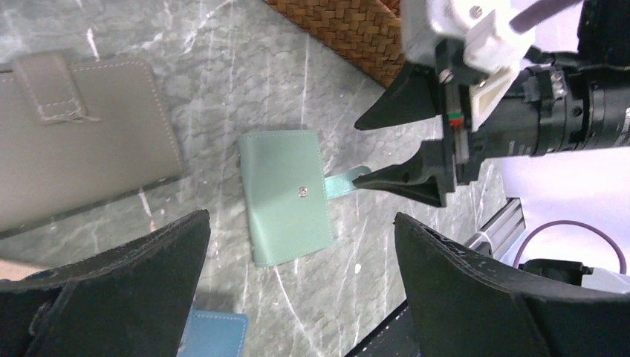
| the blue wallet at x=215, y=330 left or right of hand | Left |
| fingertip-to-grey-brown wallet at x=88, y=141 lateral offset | Left by 4.7 in |
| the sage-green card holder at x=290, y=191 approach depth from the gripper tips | 3.1 in |
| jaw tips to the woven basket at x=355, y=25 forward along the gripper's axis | 8.3 in |
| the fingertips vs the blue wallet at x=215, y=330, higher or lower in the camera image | Higher |
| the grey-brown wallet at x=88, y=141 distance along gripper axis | 1.8 in |
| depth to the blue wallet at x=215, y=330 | 8.4 in |
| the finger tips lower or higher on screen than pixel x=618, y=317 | Higher |
